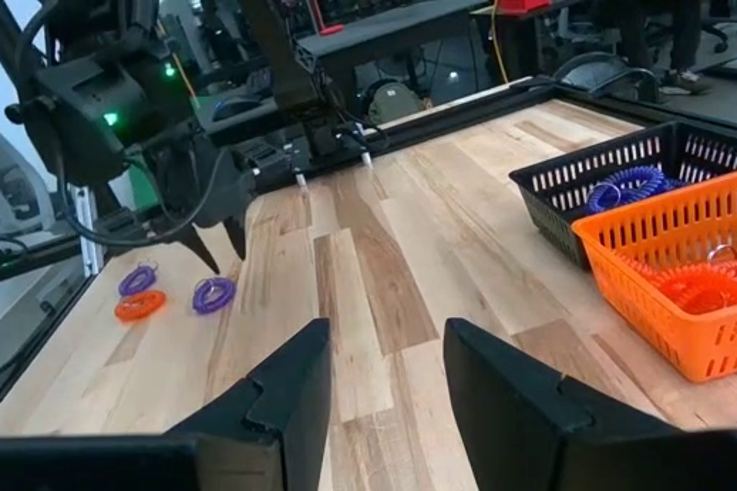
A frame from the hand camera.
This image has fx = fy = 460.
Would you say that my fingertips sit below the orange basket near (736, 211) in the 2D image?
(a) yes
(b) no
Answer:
a
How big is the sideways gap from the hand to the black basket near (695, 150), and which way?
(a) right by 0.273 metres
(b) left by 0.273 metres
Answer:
a
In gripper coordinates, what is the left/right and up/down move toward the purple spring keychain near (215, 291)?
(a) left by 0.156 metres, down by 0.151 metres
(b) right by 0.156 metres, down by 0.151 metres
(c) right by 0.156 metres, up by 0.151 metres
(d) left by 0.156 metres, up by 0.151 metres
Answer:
a
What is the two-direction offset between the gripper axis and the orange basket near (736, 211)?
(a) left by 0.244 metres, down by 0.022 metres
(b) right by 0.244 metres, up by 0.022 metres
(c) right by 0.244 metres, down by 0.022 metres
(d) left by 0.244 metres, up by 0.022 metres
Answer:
c
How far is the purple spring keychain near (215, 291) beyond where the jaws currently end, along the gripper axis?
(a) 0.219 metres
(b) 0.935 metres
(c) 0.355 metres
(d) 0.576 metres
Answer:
c
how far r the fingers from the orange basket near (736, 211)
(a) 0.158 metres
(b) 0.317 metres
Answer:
b
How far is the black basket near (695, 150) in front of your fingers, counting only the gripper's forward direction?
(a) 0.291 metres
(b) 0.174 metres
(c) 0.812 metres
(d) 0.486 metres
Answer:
a
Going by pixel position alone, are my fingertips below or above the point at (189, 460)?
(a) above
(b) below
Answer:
a
